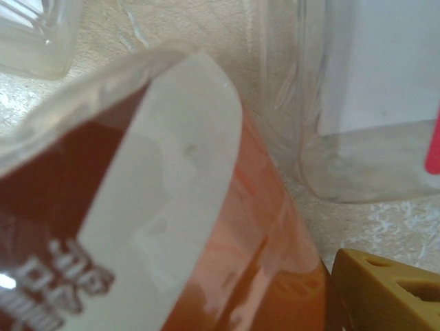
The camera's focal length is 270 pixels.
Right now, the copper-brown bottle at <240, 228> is 3.7 centimeters from the gripper tips.
